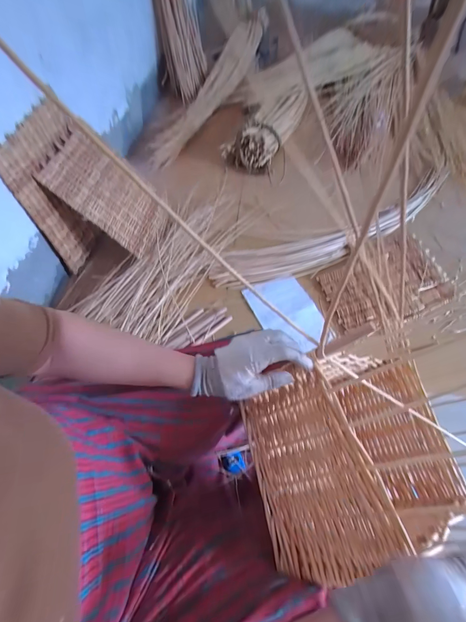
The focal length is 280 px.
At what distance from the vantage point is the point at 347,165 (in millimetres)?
1372

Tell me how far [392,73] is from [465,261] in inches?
55.34

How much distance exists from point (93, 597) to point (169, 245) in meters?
0.940

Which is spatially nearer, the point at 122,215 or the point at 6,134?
the point at 6,134

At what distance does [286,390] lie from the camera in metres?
0.457

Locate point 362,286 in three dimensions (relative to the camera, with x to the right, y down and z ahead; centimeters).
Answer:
(48.6, -9.4, 105.6)

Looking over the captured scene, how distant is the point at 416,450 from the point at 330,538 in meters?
0.288

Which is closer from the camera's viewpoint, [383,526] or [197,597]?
[383,526]

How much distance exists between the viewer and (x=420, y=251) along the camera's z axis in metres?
1.113

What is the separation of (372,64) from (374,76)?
0.092 metres

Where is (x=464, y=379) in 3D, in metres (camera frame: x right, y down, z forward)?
(0.918, 0.271, 1.111)

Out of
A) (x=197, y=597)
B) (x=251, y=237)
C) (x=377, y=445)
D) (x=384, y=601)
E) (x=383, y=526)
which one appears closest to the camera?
(x=384, y=601)

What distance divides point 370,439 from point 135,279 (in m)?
0.827

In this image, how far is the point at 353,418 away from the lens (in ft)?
2.111

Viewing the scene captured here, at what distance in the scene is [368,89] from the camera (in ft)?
5.529

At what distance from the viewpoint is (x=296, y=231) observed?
1.296m

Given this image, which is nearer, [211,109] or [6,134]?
[6,134]

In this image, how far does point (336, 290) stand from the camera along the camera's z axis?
3.454 ft

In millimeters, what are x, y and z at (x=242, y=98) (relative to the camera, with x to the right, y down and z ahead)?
(53, -1127, 1487)

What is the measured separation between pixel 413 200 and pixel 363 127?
1.908ft

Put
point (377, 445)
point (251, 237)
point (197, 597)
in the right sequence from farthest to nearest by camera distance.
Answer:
point (251, 237) > point (377, 445) > point (197, 597)

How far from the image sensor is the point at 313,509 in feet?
1.274

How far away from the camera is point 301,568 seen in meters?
0.386
